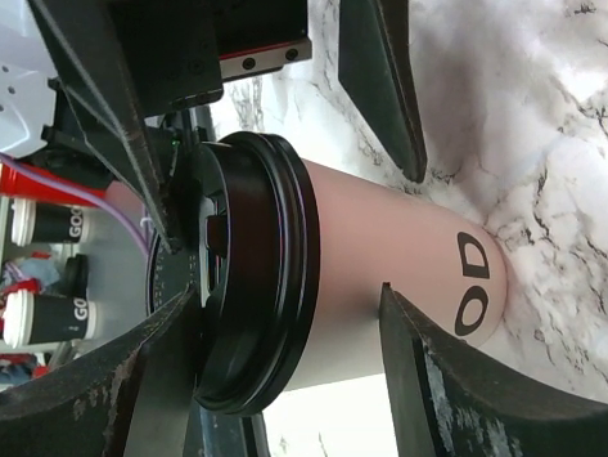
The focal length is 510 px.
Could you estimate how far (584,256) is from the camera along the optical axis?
0.173 m

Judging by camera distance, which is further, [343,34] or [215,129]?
[215,129]

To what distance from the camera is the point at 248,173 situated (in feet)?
0.458

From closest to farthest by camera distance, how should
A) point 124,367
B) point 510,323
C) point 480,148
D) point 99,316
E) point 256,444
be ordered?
point 124,367
point 510,323
point 480,148
point 256,444
point 99,316

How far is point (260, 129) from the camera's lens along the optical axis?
1.301 feet

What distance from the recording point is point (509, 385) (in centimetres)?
7.8

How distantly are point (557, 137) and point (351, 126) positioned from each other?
5.14 inches

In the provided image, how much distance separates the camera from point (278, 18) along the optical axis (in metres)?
0.221

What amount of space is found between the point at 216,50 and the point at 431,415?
0.550ft

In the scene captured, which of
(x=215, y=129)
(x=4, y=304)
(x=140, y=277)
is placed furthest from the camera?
(x=4, y=304)

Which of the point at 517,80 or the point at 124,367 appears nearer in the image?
the point at 124,367

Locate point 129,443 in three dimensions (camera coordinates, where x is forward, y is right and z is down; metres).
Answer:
(0.087, -0.030, 0.037)

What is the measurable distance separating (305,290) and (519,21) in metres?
0.155

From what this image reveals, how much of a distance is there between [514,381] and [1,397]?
3.19 inches

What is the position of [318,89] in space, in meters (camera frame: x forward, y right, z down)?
(0.331, 0.009, -0.091)

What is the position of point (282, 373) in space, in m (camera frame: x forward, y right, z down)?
(0.133, -0.006, 0.038)

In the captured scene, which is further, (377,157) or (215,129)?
(215,129)

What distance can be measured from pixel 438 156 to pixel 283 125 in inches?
6.20

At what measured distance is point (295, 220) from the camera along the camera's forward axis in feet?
0.442

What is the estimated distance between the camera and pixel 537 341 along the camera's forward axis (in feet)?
0.604

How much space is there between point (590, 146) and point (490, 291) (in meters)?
0.062

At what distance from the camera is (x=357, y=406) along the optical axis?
0.264m

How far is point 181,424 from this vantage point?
0.122 meters
